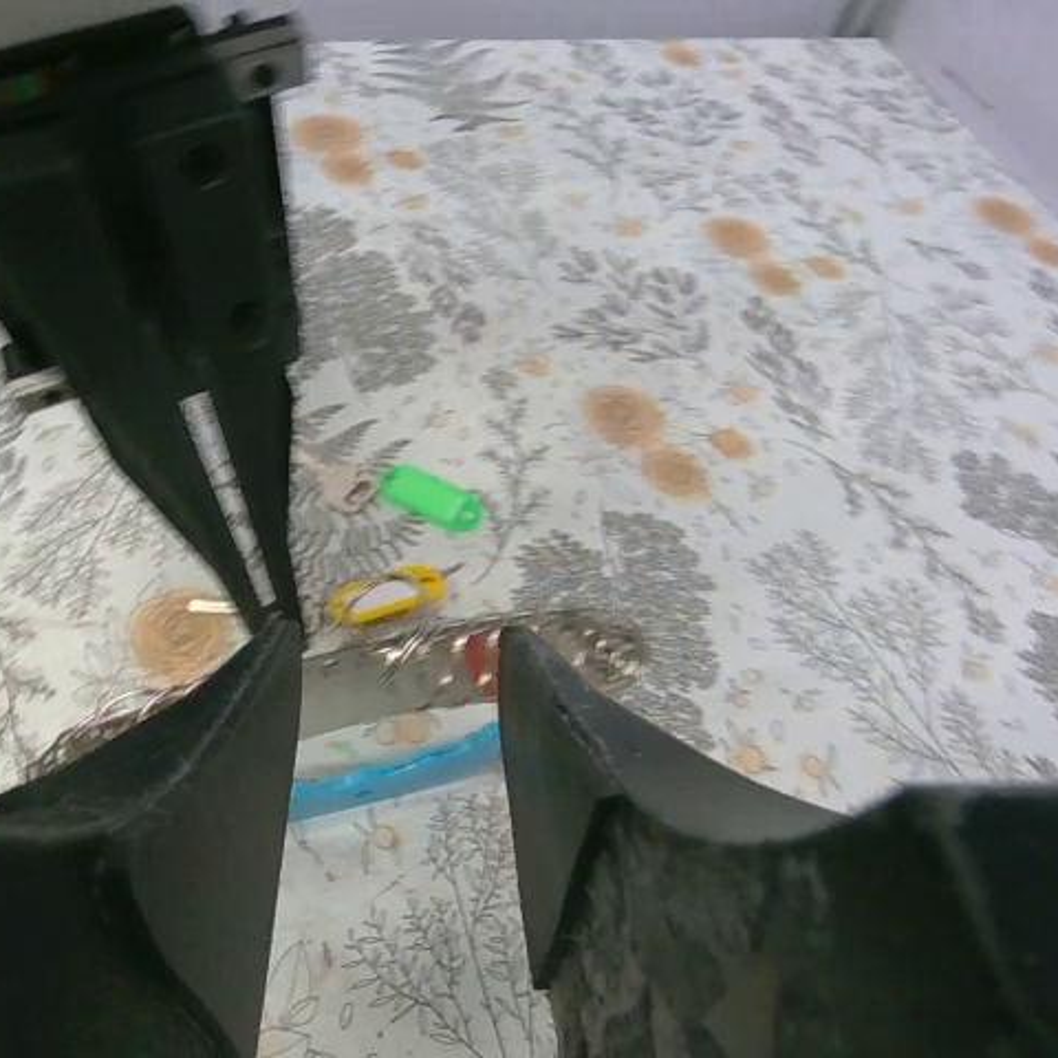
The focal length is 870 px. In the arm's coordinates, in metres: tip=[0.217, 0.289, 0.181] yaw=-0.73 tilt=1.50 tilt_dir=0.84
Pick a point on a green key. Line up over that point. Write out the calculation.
Green key: at (417, 490)
Going straight down, the gripper lands at: (360, 898)
Offset right in the picture ≈ 0.020 m
Offset up in the picture ≈ 0.172 m
Picture right, in the arm's axes = (cos(yaw), sin(yaw)) = (cos(-0.73), sin(-0.73)) = (0.745, -0.667)
Picture up, in the arm's axes = (-sin(yaw), cos(yaw)) = (0.667, 0.745)
Move = offset right × picture right + offset up × picture up = 0.020 × (0.745, -0.667) + 0.172 × (0.667, 0.745) = (0.130, 0.115) m
Target = tip + move = (0.217, 0.289) + (0.130, 0.115) = (0.347, 0.404) m
Length of the move = √(0.130² + 0.115²) = 0.174 m
Lined up before the move (within 0.02 m)? 0.174 ≥ 0.02, so no
